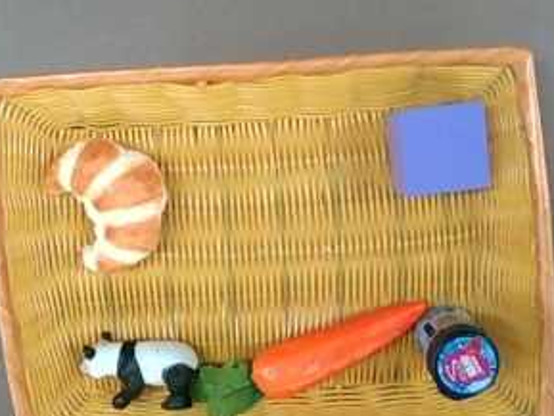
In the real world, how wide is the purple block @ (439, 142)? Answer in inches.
2.7 inches

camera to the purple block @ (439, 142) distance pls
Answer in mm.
518 millimeters

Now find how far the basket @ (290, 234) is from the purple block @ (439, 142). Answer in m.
0.140 meters

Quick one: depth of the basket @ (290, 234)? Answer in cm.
58.5 centimeters

